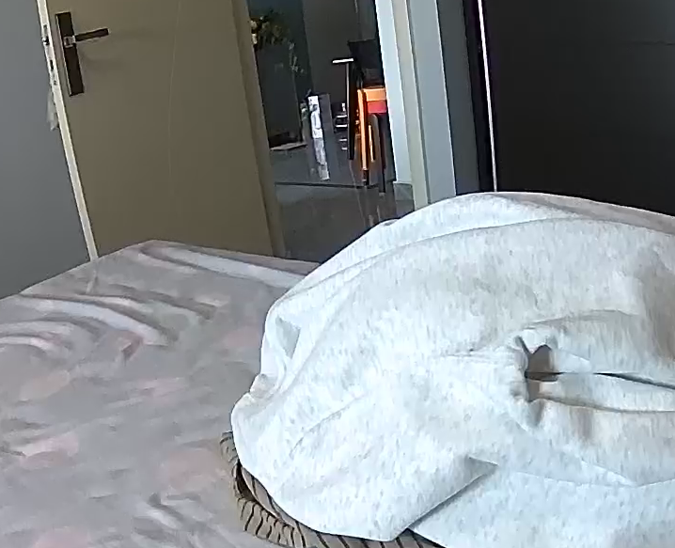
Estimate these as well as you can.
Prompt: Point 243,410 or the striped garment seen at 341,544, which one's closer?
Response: the striped garment seen at 341,544

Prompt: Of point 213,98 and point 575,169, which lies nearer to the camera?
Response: point 575,169

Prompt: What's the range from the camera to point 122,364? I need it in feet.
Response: 2.9 ft

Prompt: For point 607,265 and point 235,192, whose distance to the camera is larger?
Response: point 235,192

